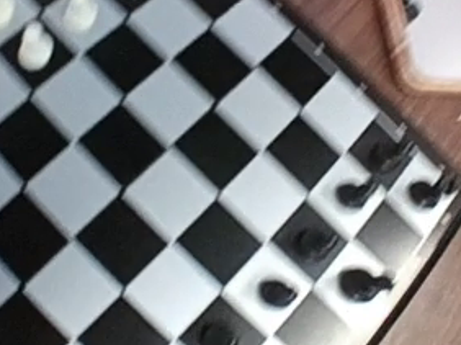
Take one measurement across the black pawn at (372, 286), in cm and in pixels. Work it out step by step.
Real size ≈ 2.6 cm
Endpoints: (340, 286), (393, 286)
Apparent size = 393 - 340 = 53 px
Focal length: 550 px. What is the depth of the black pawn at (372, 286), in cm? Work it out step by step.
Distance from the camera = focal length · real size / apparent size = 550 · 2.6 / 53 = 27.0 cm
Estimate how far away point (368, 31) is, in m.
0.331
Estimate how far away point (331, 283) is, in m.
0.254
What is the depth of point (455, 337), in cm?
27.7
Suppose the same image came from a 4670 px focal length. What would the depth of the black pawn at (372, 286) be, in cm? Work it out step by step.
Distance from the camera = focal length · real size / apparent size = 4670 · 2.6 / 53 = 229.1 cm
